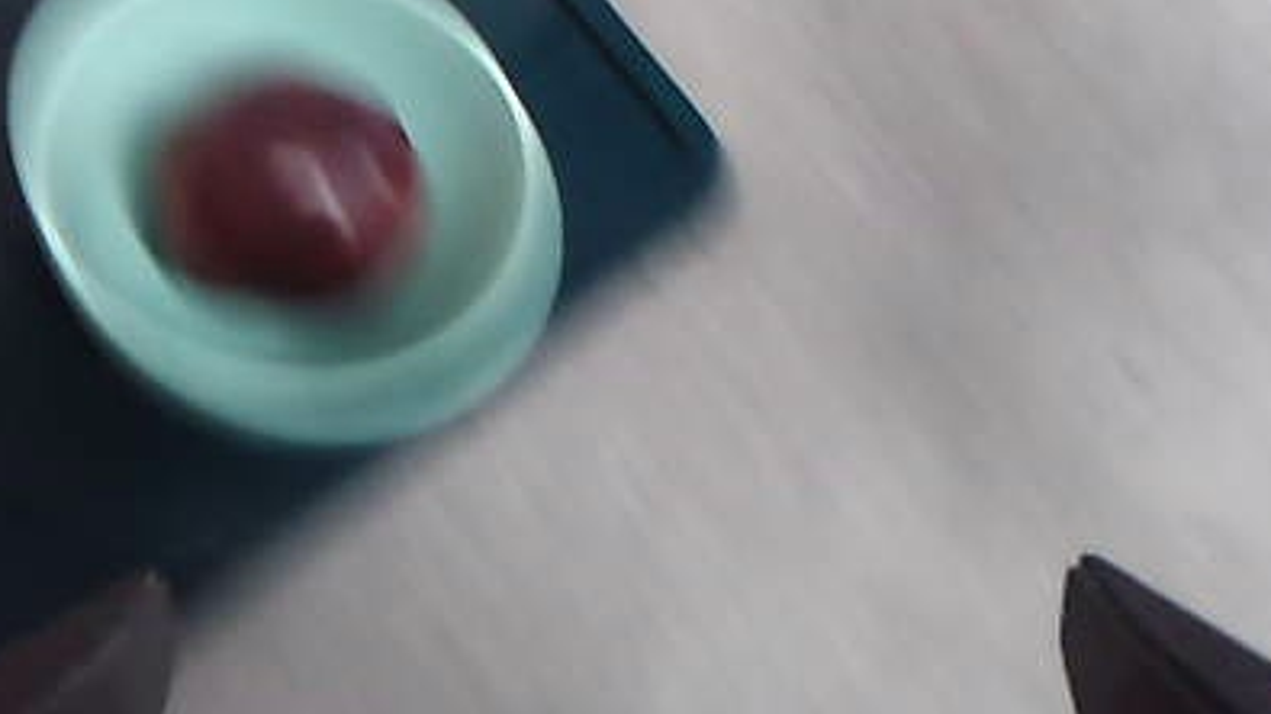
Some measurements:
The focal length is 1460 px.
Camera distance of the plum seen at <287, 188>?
0.348 m.

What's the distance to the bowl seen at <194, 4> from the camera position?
0.364 m.

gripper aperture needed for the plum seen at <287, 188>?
0.064 m.

